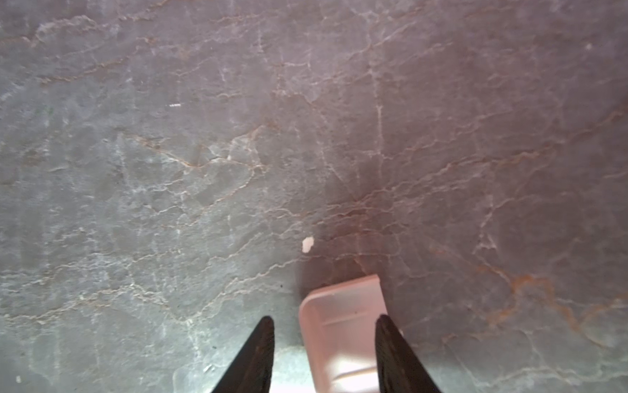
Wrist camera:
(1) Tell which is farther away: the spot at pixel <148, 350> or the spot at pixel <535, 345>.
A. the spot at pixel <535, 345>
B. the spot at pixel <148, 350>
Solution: B. the spot at pixel <148, 350>
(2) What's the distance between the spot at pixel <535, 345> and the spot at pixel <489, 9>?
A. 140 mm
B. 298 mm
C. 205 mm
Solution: A. 140 mm
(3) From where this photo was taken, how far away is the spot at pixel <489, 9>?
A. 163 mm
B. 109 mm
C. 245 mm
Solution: B. 109 mm
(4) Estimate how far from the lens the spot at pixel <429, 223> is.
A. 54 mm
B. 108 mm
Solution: B. 108 mm
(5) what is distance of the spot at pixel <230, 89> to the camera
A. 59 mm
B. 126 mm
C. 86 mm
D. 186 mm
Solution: B. 126 mm
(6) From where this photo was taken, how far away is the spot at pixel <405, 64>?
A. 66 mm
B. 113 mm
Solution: B. 113 mm
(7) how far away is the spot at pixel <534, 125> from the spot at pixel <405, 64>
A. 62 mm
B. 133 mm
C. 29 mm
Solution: A. 62 mm
